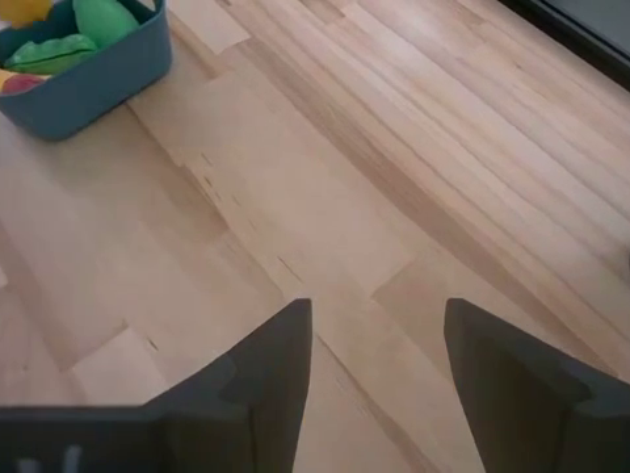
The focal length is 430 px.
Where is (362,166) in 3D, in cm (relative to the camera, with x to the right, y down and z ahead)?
(4.0, -5.8, 35.2)

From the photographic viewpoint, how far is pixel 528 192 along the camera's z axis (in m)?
0.343

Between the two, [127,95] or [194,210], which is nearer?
[194,210]

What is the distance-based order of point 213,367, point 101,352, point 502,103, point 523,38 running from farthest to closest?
point 523,38 > point 502,103 > point 101,352 > point 213,367

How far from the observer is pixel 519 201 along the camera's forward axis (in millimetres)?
339

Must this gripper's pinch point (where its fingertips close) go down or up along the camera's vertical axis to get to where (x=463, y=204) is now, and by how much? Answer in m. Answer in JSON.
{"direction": "up", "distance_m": 0.045}

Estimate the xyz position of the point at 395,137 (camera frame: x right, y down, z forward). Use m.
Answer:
(0.071, -0.086, 0.366)

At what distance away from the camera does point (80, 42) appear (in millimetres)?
348

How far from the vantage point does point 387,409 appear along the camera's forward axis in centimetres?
26.6

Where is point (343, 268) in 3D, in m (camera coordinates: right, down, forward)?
(0.021, 0.023, 0.310)

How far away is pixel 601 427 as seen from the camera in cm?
5.0

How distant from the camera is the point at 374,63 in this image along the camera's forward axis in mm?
407

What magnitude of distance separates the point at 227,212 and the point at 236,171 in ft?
0.125

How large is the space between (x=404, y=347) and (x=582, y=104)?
0.301m

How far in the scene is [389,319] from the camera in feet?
0.961

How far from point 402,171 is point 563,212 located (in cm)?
13.7

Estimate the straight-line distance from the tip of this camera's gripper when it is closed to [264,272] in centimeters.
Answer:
20.7

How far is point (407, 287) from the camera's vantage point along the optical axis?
304mm

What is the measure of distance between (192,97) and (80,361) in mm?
231

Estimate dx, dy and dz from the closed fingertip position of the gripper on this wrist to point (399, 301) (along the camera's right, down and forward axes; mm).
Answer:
(43, 27, 191)

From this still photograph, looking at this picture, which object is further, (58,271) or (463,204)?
(463,204)

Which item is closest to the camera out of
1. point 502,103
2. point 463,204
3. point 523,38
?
point 463,204

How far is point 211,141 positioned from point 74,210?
0.116 meters

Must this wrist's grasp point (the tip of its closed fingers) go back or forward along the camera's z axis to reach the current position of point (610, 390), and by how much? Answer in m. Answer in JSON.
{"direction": "back", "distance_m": 0.050}

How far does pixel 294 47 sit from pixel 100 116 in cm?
18.6

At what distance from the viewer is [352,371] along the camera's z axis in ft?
0.909

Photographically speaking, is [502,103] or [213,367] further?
[502,103]
